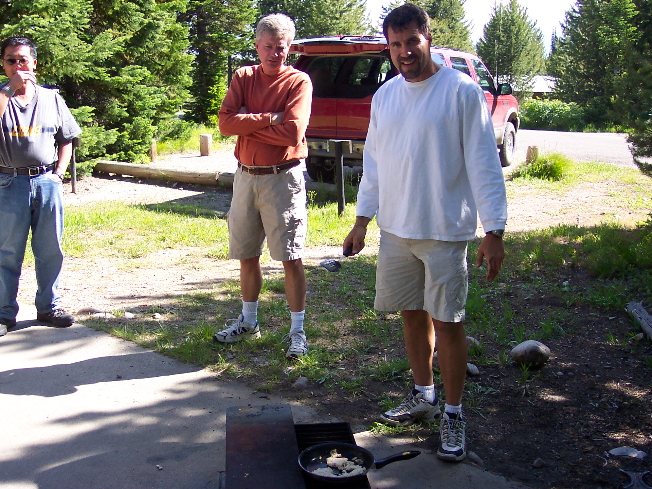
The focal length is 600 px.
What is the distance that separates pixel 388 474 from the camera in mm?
2828

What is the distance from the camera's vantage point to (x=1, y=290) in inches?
175

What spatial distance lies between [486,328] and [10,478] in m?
3.19

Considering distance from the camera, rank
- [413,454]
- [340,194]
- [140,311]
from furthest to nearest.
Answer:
[340,194]
[140,311]
[413,454]

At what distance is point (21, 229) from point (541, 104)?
104 feet

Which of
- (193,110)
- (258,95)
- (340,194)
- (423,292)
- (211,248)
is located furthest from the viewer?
(193,110)

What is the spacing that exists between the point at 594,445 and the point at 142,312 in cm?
350

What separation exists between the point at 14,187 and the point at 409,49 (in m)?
3.10

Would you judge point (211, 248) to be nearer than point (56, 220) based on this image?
No

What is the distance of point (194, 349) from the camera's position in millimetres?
4163

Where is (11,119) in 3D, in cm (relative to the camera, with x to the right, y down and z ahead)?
(-225, -90, 422)

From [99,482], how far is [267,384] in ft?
3.93

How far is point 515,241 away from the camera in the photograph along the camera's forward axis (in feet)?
21.7

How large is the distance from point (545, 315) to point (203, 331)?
261 centimetres

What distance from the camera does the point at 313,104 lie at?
340 inches

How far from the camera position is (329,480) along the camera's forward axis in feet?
7.59

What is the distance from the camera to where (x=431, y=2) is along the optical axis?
175ft

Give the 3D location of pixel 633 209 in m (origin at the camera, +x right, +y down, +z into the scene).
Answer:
(4.12, -0.48, 8.07)

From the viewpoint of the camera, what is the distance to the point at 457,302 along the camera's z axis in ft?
9.38

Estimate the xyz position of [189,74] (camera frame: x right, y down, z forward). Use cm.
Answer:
(-465, -578, 2022)

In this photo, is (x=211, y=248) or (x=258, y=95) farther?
(x=211, y=248)

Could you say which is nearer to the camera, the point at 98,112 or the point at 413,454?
the point at 413,454

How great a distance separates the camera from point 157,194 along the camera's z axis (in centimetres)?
997
